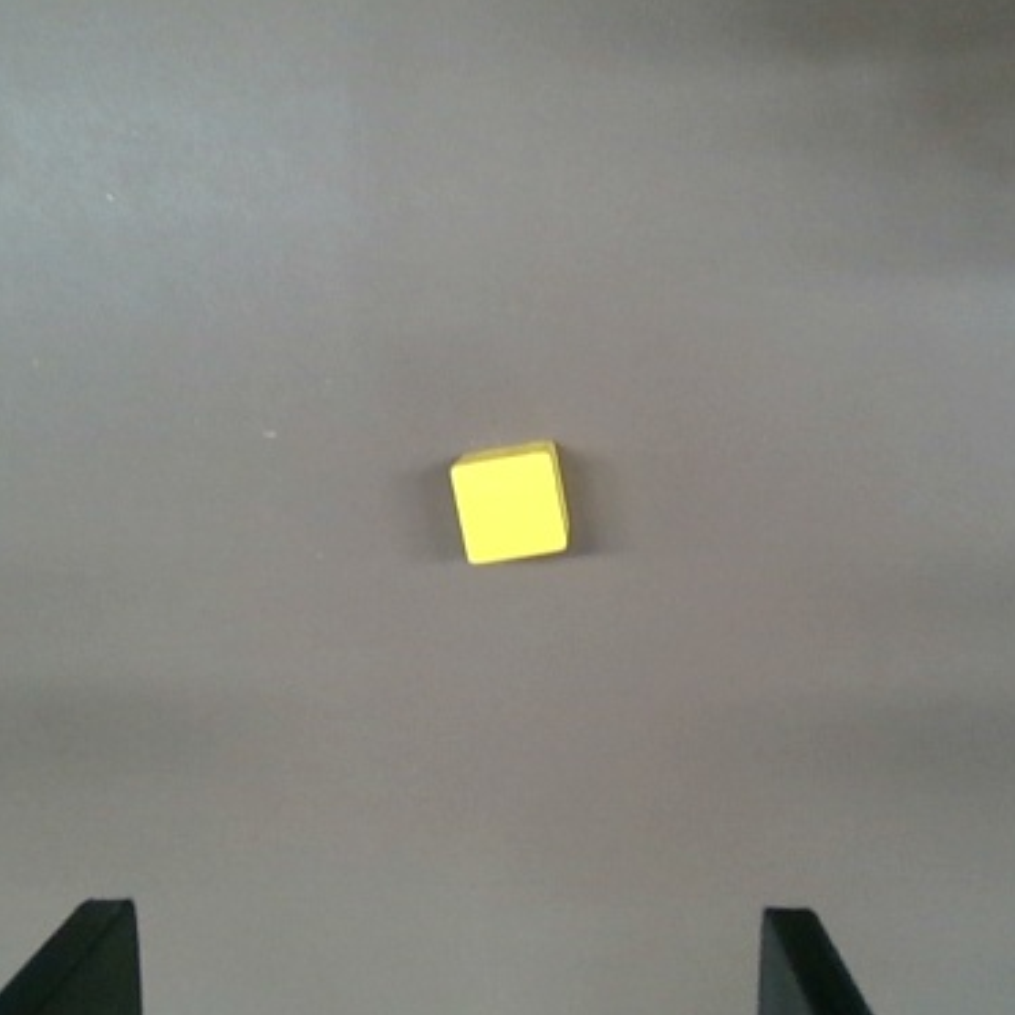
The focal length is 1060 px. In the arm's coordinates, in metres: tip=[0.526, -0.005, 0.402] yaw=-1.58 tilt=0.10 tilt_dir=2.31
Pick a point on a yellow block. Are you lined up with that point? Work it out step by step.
Yellow block: pixel (512, 515)
Going straight down, the gripper lands at: (554, 534)
Gap right in the image ~ -0.020 m
Gap up in the image ~ 0.010 m
Image right, in the arm's axes = (cos(yaw), sin(yaw)) = (cos(-1.58), sin(-1.58)) = (-0.009, -1.000)
Image up, in the arm's axes = (-sin(yaw), cos(yaw)) = (1.000, -0.009)
Move = gap right * image right + gap up * image up = -0.020 * (-0.009, -1.000) + 0.010 * (1.000, -0.009) = (0.010, 0.020) m
New position = tip + move = (0.526, -0.005) + (0.010, 0.020) = (0.536, 0.015) m
Length of the move = sqrt(0.010**2 + 0.020**2) = 0.022 m
Lined up (within 0.02 m)? 0.022 >= 0.02, so no
